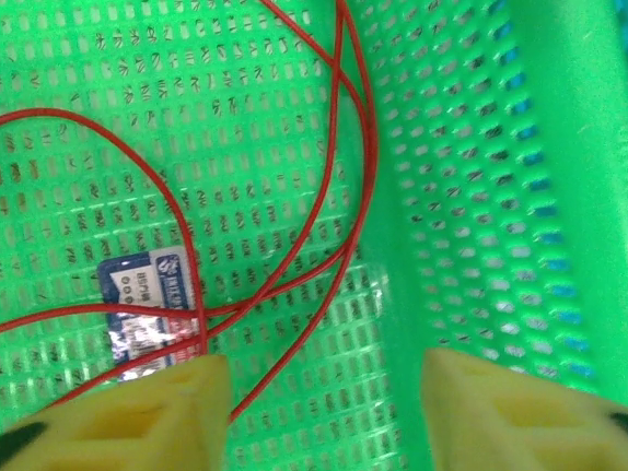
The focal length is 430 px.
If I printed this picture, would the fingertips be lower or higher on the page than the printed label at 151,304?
The fingertips are lower in the picture.
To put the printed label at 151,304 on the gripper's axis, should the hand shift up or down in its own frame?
The gripper should go down.
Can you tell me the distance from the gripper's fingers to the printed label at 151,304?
About 9.9 centimetres straight-line.
